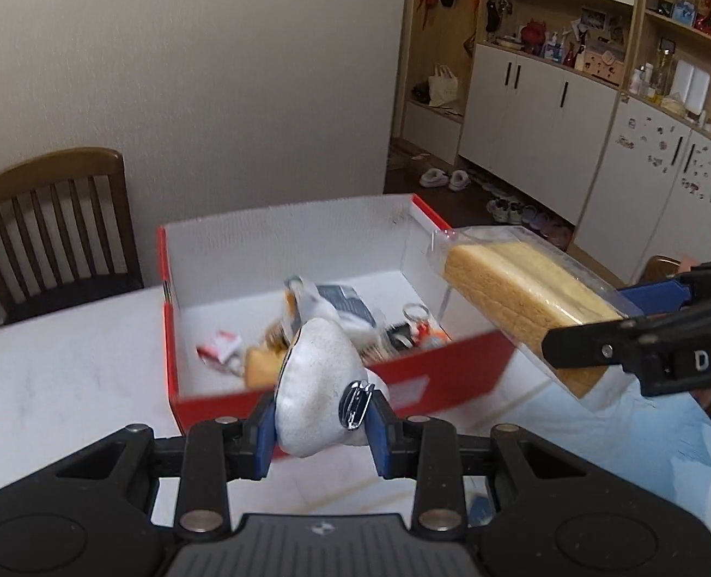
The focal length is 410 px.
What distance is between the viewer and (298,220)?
421 mm

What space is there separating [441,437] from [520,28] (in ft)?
9.51

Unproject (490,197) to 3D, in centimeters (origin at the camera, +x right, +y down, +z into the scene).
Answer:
(90.3, -60.5, 257.1)

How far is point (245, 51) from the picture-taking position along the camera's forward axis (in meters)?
0.91

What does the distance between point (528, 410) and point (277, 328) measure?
261mm

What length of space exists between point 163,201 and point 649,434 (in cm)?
118.6

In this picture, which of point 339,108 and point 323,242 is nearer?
point 323,242

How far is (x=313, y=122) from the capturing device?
1.15 m

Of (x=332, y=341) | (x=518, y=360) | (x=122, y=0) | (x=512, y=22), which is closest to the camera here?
(x=332, y=341)

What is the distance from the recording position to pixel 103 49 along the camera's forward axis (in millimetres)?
704

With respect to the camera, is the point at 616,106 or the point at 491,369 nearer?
the point at 491,369

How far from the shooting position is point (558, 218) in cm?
220.4

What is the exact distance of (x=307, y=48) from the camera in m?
0.99

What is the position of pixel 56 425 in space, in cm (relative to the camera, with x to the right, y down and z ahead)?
(-27.8, 12.8, 28.9)

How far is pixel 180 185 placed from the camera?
1.04 meters

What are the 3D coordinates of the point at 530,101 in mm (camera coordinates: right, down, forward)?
(1025, -1073, 2010)

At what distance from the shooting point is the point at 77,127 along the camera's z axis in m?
0.78

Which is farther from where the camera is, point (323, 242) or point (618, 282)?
point (618, 282)

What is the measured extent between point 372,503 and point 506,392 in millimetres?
184

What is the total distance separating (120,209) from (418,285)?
78.4 centimetres

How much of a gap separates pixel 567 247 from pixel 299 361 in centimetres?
233.9

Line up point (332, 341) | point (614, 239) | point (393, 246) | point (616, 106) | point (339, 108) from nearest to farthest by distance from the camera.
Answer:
point (332, 341), point (393, 246), point (339, 108), point (616, 106), point (614, 239)

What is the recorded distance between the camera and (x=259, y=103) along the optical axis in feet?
3.36
